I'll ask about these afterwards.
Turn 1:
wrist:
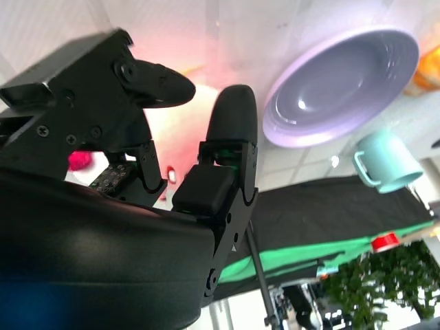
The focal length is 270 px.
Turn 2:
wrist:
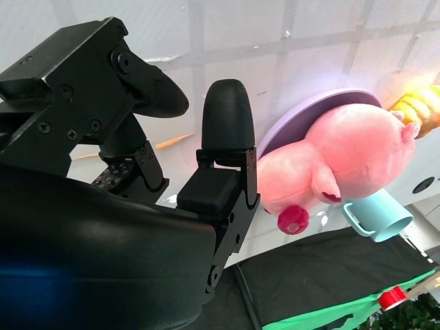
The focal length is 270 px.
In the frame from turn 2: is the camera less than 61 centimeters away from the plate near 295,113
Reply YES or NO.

YES

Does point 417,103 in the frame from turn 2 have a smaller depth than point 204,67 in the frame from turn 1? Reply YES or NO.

NO

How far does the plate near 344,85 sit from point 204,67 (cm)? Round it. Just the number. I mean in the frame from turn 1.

20

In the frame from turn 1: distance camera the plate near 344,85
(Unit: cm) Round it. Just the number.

35

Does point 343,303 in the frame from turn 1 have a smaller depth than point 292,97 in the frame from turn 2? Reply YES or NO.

NO

